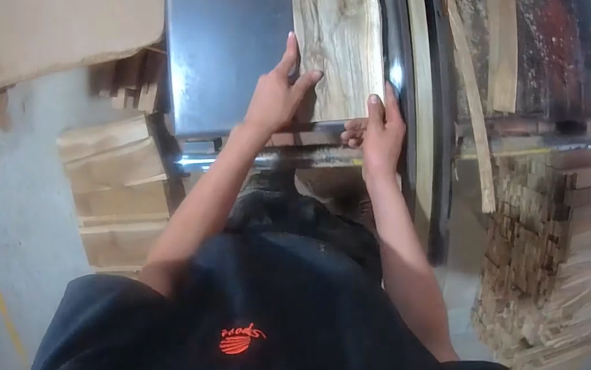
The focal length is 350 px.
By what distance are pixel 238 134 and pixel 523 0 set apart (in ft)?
1.91

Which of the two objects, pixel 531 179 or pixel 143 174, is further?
pixel 143 174

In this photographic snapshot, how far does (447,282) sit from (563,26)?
119.2 cm

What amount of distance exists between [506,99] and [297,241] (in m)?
0.43

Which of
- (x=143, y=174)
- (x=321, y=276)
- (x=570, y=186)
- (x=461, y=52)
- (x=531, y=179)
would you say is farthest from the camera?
(x=143, y=174)

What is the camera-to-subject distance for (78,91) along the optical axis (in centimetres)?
139.5

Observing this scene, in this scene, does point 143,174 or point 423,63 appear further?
point 143,174

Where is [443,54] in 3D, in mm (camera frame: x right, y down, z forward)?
(239, -198, 494)

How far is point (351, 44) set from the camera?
51.8 centimetres

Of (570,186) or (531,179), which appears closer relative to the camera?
(570,186)

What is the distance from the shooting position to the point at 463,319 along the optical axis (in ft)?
4.68

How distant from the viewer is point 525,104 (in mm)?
544

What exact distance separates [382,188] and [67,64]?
0.64 metres

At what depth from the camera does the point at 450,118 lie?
521 millimetres

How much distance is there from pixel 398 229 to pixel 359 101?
213 millimetres

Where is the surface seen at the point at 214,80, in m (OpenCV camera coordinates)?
(-0.136, -0.178, 0.568)

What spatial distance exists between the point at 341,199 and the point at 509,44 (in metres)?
0.99

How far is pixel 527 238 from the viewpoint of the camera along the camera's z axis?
1.00 meters

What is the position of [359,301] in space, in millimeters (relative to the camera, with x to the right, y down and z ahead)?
(67, 121, 346)

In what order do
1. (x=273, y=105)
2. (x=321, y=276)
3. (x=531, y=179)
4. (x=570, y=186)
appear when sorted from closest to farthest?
(x=321, y=276) → (x=273, y=105) → (x=570, y=186) → (x=531, y=179)

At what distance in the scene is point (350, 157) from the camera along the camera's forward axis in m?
0.62

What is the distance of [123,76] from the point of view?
120.2cm

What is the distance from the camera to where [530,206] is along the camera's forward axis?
0.99 metres
